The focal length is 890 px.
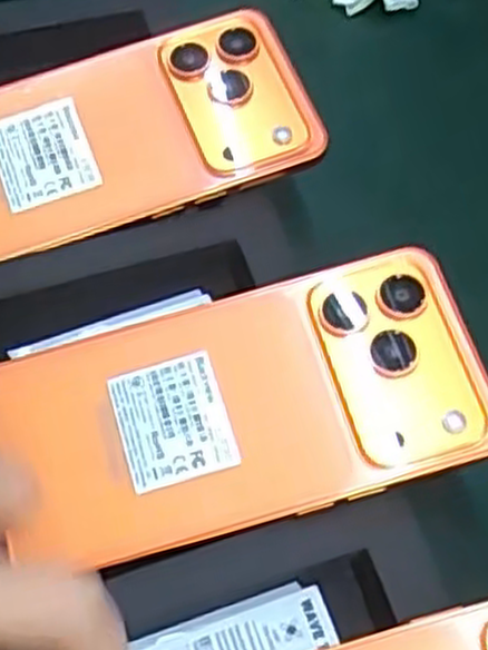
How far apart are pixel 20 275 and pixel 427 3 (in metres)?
0.25

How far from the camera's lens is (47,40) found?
34.9cm

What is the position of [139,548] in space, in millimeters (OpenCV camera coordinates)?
(-33, 69, 278)

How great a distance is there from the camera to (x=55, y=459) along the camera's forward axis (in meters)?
0.29

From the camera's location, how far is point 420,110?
0.42m

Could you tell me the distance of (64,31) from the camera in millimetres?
355

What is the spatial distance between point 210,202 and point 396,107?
13.4 centimetres

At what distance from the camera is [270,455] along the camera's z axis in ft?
0.95

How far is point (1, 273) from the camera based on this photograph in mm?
309

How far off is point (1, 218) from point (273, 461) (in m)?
0.13

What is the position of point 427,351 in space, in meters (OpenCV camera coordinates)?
(0.060, 0.008, 0.299)

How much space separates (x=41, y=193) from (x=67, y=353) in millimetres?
64

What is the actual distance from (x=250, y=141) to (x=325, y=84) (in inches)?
3.94

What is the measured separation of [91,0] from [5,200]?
0.10m

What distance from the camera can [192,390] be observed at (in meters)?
0.30

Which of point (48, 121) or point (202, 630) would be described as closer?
point (202, 630)

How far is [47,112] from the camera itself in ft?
1.09

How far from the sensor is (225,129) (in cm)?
33.3

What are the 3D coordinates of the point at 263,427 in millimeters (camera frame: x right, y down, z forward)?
(6, 33, 295)
